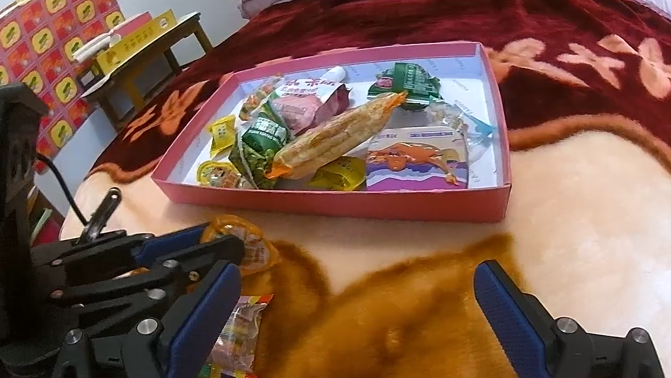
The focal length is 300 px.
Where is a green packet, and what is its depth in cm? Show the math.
Position in the image: (407, 77)
Opposite edges: (377, 76), (440, 96)
Size in pixels = sqrt((440 - 377)**2 + (96 - 76)**2) = 66 px
Actual size ~ 4.9 cm
Distance = focal length * actual size / size in pixels = 300 * 4.9 / 66 = 22.3 cm
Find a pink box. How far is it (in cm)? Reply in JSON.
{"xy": [461, 64], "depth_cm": 25.7}
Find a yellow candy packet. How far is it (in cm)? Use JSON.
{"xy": [342, 174], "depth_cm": 18.5}
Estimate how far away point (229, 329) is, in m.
0.131
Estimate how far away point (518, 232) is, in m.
0.150
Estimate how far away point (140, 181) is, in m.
0.294
